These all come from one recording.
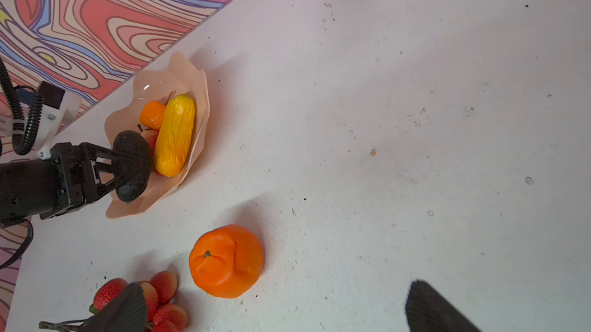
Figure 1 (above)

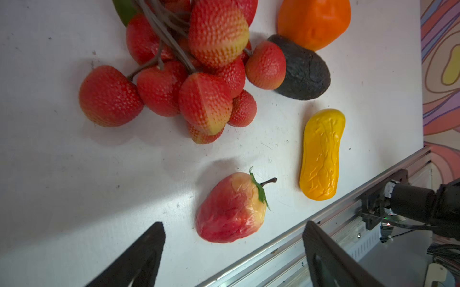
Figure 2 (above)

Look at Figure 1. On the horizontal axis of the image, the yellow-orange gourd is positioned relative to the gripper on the left.
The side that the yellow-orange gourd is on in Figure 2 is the right.
